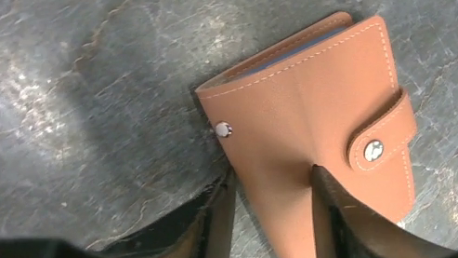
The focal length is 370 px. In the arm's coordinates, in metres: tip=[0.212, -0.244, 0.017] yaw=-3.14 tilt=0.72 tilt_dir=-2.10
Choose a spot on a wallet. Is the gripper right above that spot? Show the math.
Wallet: pixel (320, 100)
Going straight down, the gripper lands at: (271, 177)
Gap right in the image ≈ 0.017 m
Gap up in the image ≈ 0.032 m
Image right, in the arm's axes = (cos(yaw), sin(yaw)) = (cos(-3.14), sin(-3.14)) = (-1.000, -0.002)
Image up, in the arm's axes = (-sin(yaw), cos(yaw)) = (0.002, -1.000)
Move = gap right · image right + gap up · image up = 0.017 · (-1.000, -0.002) + 0.032 · (0.002, -1.000) = (-0.017, -0.032) m
Goal = tip + move = (0.212, -0.244) + (-0.017, -0.032) = (0.195, -0.276) m
Distance to move = √((-0.017)² + (-0.032)²) = 0.036 m
Lined up (within 0.02 m)? 0.036 ≥ 0.02, so no
